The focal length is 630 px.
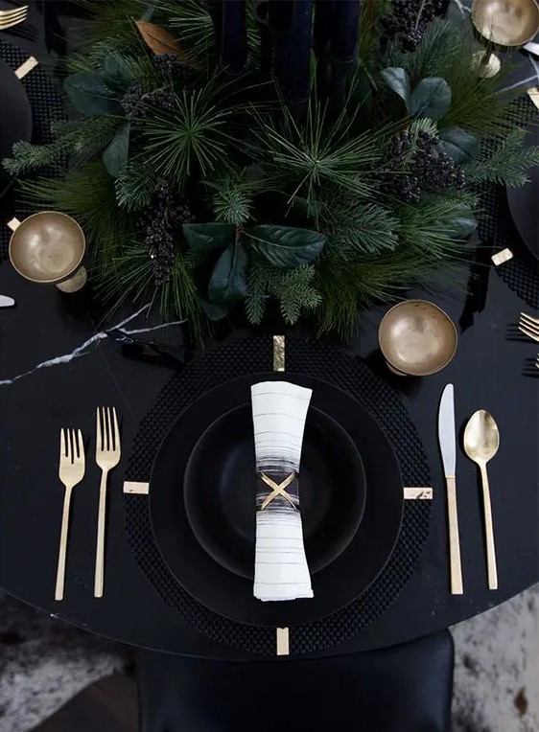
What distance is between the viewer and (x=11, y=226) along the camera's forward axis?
610 millimetres

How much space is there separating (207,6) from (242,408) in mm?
312

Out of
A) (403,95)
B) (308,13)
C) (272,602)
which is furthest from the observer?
(272,602)

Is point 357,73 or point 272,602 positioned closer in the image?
point 357,73

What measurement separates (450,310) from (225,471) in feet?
0.88

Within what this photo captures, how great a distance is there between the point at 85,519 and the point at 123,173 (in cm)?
31

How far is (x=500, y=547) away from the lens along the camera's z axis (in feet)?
1.91

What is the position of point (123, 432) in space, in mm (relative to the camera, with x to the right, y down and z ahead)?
(-138, 63, 591)

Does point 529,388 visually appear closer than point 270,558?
No

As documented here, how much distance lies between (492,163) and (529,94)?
169mm

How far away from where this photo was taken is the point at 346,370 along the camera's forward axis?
596 mm

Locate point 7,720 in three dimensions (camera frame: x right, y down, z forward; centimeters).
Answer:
(-40, 54, 95)

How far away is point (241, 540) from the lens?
56 centimetres

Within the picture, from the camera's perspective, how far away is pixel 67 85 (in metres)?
0.46

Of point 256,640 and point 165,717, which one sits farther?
point 165,717

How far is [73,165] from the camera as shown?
23.4 inches

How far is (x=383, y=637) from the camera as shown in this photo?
57cm

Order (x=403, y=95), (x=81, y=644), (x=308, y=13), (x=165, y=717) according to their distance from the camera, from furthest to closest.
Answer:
(x=81, y=644), (x=165, y=717), (x=403, y=95), (x=308, y=13)

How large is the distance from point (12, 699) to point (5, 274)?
0.70 m

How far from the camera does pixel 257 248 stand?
1.57 feet

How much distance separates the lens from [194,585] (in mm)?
545

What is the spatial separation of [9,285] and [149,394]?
0.17 m

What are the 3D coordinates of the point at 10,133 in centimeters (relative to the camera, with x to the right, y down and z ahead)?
(-25, -22, 60)
